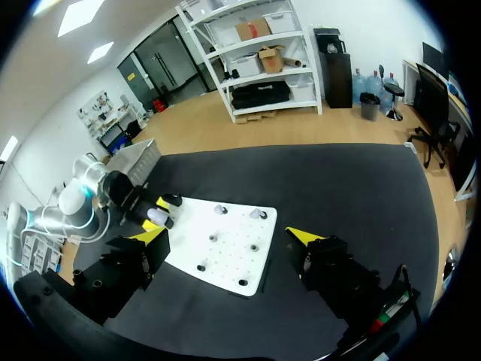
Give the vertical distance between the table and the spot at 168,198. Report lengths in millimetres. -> 33
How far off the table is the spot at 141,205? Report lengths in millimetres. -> 63
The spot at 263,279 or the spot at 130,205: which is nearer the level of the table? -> spot at 263,279
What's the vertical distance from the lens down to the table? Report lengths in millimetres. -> 261
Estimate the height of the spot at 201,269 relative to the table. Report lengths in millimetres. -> 16
